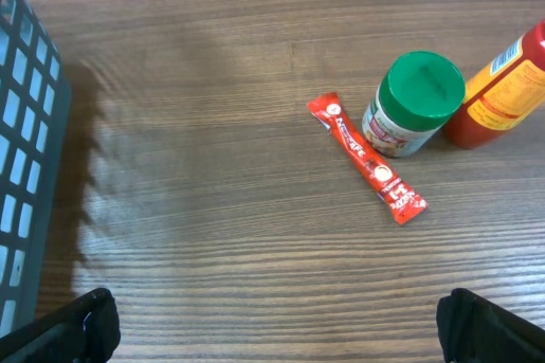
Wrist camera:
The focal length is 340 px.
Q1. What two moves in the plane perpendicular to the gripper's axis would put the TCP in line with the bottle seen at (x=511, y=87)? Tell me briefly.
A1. Move 7.4 inches right and 0.9 inches up.

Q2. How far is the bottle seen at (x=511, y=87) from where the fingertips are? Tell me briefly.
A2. Around 11.2 inches, I'd say.

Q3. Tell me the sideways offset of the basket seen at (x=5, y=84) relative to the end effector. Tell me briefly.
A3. It comes to 7.8 inches left.

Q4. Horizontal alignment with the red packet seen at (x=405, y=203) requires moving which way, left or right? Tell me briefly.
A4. Going by the photo, right.

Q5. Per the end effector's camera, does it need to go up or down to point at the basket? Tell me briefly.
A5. I'd say up.

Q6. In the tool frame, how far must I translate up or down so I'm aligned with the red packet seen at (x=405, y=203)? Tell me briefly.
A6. The gripper should go 3.4 inches down.

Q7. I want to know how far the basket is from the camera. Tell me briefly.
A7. Roughly 9.5 inches.

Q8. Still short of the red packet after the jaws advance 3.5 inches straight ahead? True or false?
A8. True

